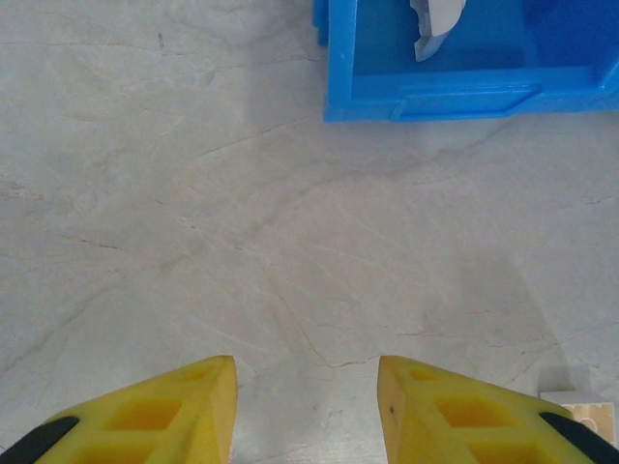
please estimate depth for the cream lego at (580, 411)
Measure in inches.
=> 8.9 inches
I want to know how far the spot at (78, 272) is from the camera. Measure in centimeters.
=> 24.3 centimeters
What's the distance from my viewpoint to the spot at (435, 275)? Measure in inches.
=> 9.7 inches
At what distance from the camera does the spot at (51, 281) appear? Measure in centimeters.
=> 24.3 centimeters
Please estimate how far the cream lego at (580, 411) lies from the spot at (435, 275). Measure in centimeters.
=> 11.5 centimeters
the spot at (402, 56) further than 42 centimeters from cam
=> no
